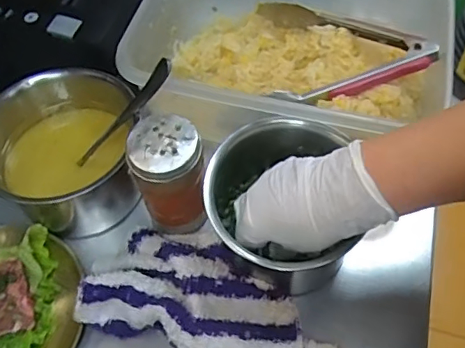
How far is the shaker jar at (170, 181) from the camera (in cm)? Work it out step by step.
Opposite edges: (162, 113), (165, 233)
True size: about 10.5 cm
Apparent size = sqrt((165 - 162)^2 + (233 - 113)^2) = 120 px
Focal length: about 520 px
Depth = focal length * true size / apparent size = 520 * 10.5 / 120 = 45.5 cm
